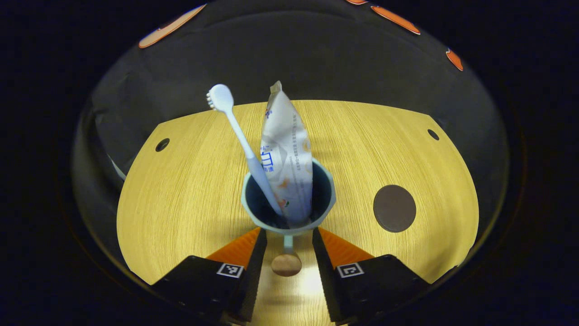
What depth would a depth sensor at the camera report for pixel x=381, y=132? Answer in a sentence.
It's 291 millimeters away.
which of pixel x=258, y=131 and pixel x=384, y=211 does the camera see from farther away
Tell me briefly.
Probably pixel x=258, y=131.
Can you tell how far pixel x=392, y=227 is from the camera? Tell me briefly.
About 164 millimeters from the camera.
Estimate how far pixel x=258, y=131 lies from pixel x=384, y=211 in the physical scene. Tell me briefly.
Approximately 309 millimeters.
